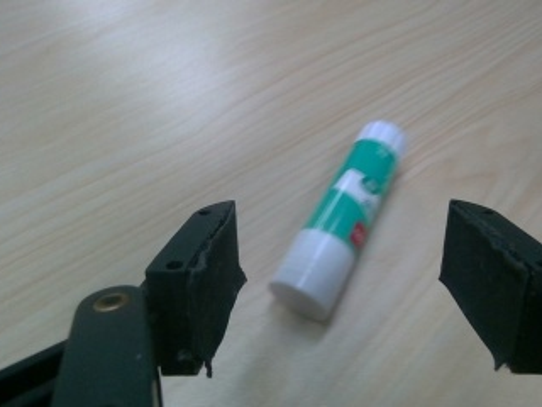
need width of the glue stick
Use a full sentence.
The real width of the glue stick is roughly 2.5 centimeters.
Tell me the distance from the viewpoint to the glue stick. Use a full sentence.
From the lens, the glue stick is about 13.3 centimeters away.
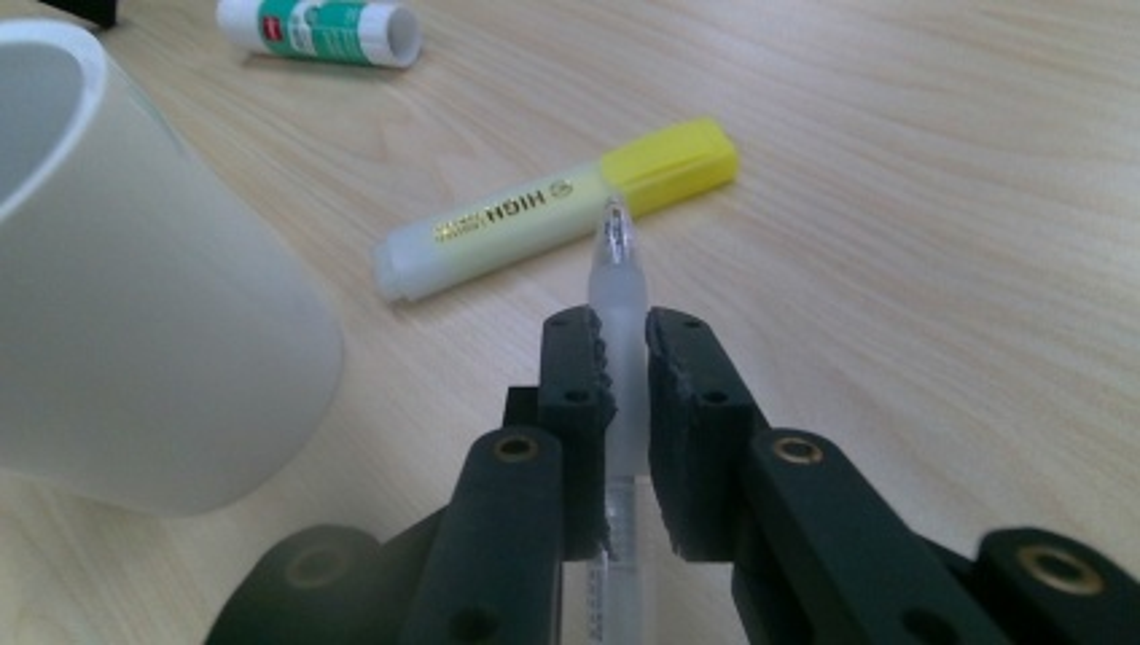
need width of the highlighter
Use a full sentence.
The real width of the highlighter is roughly 2.2 centimeters.
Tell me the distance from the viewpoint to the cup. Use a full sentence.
From the lens, the cup is about 12.1 centimeters away.
